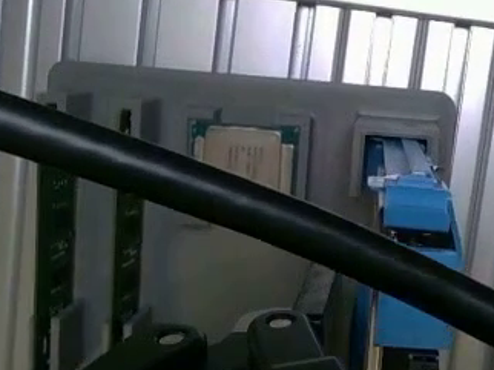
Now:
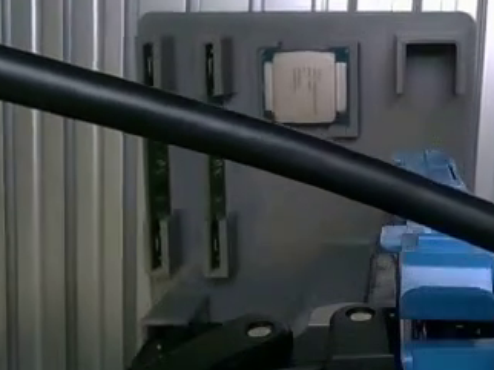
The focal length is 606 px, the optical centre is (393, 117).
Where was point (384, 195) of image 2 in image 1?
on the gripper
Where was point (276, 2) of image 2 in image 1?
[246, 61]
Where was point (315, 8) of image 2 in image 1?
[292, 73]
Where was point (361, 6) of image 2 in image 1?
[347, 75]
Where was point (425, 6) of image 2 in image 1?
[424, 82]
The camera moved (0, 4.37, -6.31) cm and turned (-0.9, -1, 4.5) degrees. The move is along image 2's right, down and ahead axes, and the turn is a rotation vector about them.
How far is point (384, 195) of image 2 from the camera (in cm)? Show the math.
Match in image 1: it moves with the camera, so can't triangulate
Depth ≈ 8.4 cm
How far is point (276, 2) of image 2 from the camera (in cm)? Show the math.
Match in image 1: (246, 61)
Lens distortion: small
With the camera's turn undone = (246, 61) rotated by (0.9, 1, -4.5) degrees = (253, 63)
Parallax in y = 63 - 2 = 61 px
Pixels from centre = 63 - 117 = -54 px
Depth = (focal length × move down - pixels from centre × move ahead) / parallax = (606 × 4.37 - (-54) × (-6.31)) / 61 = (2648.22 - 340.74) / 61 = 2307.48 / 61 = 37.8 cm
